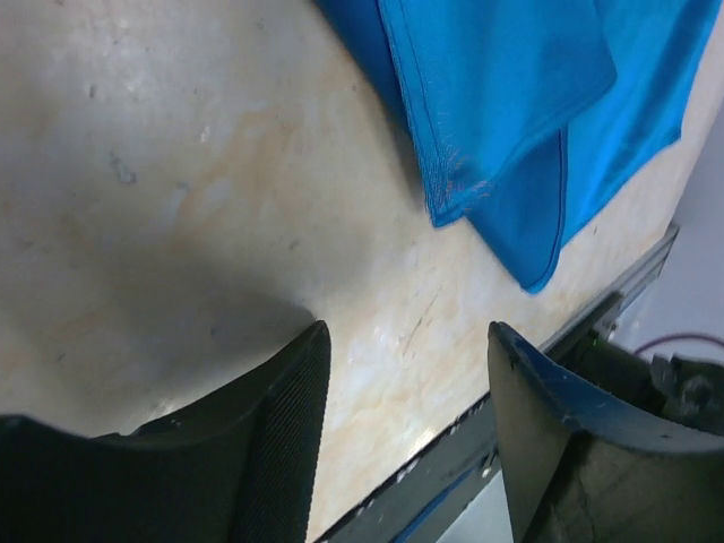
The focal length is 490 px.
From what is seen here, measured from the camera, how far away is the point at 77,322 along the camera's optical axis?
0.101 metres

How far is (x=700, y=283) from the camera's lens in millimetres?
597

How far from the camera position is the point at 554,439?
0.075 m

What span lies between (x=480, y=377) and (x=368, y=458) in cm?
9.6

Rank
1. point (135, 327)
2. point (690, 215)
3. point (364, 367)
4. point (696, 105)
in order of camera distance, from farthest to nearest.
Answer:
point (690, 215) → point (696, 105) → point (364, 367) → point (135, 327)

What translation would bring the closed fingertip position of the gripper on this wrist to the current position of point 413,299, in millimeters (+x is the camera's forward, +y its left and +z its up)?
(41, -6, 9)

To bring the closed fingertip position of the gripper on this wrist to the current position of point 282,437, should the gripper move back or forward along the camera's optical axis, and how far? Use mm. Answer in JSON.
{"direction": "back", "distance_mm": 55}

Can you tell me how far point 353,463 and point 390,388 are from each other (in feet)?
0.121

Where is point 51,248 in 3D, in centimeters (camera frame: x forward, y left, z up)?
(9.1, 5.5, 0.4)

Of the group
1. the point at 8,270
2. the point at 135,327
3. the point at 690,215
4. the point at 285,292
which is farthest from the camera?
the point at 690,215

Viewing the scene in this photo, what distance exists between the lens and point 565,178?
0.222 meters

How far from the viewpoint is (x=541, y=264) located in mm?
228

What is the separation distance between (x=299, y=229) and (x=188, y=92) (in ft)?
0.149

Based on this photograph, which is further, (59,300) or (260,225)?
(260,225)

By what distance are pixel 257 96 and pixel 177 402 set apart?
0.077 m

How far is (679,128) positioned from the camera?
353 mm

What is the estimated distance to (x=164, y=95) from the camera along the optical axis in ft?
0.306

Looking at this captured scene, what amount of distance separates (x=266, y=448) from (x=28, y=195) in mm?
57

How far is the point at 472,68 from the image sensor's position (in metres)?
0.139

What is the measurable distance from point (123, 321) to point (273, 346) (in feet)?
0.148

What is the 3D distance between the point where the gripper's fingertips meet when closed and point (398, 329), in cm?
4.2

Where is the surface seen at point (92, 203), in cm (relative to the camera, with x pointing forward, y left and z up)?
(9.3, 4.8, 1.2)

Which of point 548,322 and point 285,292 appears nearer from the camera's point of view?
point 285,292

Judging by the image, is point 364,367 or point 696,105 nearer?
point 364,367

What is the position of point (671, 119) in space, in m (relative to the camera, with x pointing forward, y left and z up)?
(0.323, -0.218, 0.108)

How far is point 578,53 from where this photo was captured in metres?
0.174

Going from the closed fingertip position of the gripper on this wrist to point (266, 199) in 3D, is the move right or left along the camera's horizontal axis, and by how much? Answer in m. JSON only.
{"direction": "left", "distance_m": 0.037}
